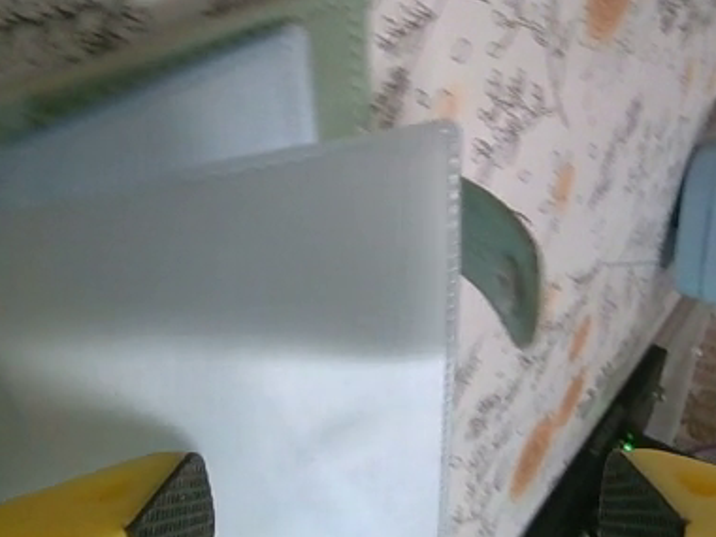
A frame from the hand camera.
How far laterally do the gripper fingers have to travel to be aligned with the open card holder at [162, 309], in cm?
3.4 centimetres left
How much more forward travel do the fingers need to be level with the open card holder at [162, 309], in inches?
0.7 inches
